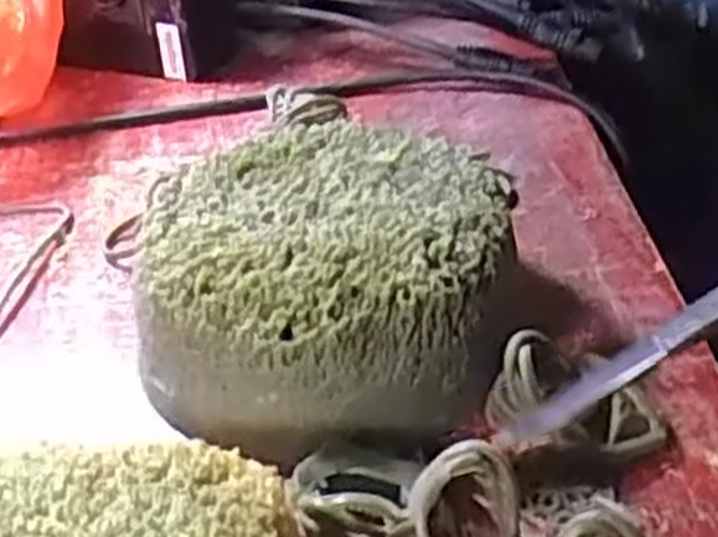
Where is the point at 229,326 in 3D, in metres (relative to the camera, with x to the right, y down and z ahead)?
(-0.032, 0.014, 0.257)

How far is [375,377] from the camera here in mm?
256

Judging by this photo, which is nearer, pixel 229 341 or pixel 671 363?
pixel 229 341

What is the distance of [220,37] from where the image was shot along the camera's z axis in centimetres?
45.5

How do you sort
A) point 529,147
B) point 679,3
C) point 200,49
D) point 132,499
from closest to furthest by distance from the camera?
point 132,499, point 529,147, point 200,49, point 679,3

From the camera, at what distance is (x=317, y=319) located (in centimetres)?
25.3

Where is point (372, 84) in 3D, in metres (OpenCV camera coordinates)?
(0.006, -0.078, 0.437)

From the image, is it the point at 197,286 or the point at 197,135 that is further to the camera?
the point at 197,135

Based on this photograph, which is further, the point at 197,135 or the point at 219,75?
the point at 219,75

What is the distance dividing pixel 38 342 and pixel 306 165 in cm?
10.0

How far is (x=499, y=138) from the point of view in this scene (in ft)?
1.297

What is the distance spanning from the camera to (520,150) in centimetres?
38.9

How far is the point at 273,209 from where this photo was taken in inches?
11.21

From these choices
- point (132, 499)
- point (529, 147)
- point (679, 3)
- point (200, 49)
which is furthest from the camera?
point (679, 3)

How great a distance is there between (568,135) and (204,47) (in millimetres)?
163

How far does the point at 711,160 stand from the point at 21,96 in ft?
1.600

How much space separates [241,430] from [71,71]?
0.256 metres

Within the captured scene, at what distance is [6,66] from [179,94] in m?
0.086

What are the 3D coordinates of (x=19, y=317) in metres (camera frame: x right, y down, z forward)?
(-0.107, 0.015, 0.328)

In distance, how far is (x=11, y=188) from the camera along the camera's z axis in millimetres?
392

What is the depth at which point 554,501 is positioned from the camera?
25.1 cm

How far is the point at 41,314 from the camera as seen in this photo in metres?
0.329

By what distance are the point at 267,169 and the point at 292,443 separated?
3.39 inches
